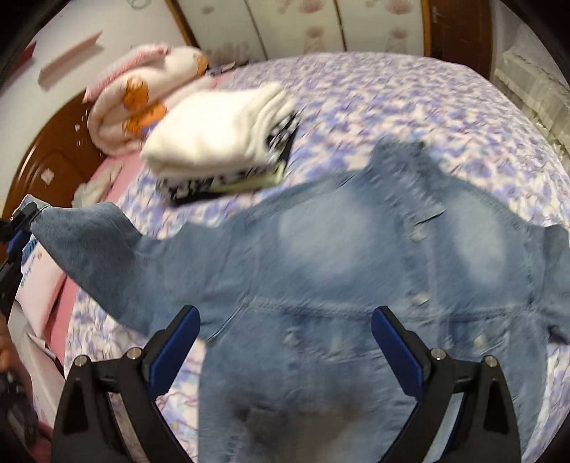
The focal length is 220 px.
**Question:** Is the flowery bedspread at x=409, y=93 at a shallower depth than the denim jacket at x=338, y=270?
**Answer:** no

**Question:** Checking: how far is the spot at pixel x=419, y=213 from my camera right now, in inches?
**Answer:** roughly 11.2 in

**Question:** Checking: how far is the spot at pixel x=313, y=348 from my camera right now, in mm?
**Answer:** roughly 244 mm

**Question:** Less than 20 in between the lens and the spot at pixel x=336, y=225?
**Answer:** yes

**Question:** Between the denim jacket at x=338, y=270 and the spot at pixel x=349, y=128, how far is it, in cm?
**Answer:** roughly 34.0 cm

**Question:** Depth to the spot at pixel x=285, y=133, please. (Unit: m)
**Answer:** roughly 0.438 m

